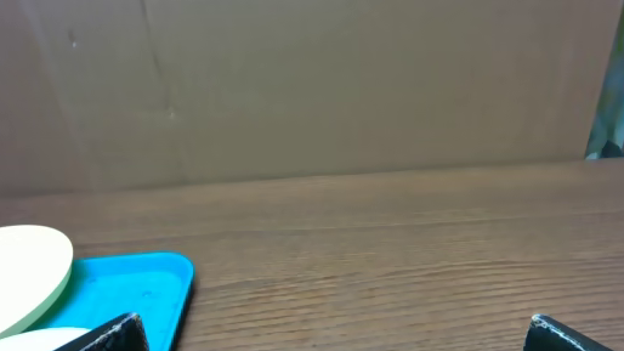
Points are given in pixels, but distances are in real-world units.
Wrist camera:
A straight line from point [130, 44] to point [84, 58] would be 2.7 in long.
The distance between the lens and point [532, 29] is 21.1 in.
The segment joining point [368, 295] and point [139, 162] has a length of 16.9 in.
